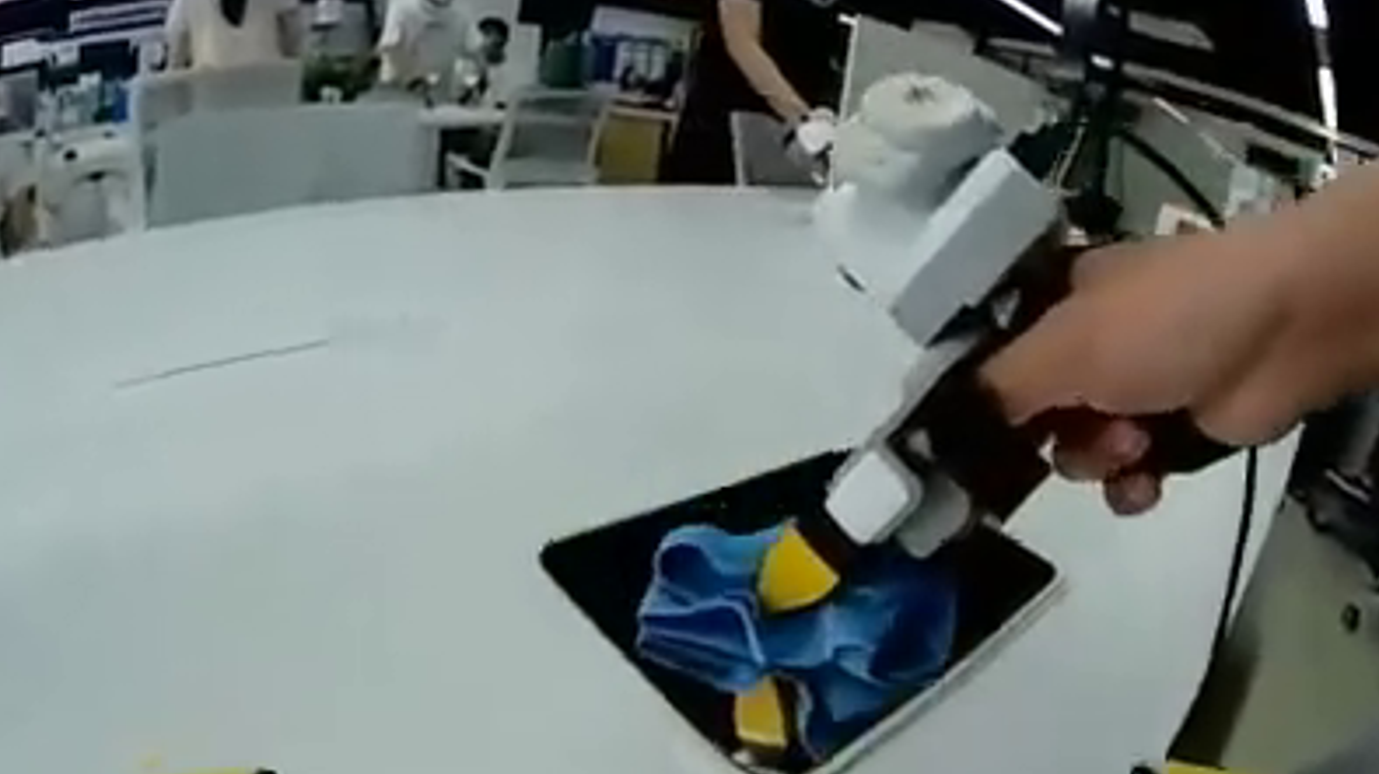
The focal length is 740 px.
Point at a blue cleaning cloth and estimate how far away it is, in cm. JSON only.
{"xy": [855, 653], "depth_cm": 26.6}
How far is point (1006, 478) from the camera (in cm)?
23.3
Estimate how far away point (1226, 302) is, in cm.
16.2
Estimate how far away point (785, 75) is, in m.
1.526
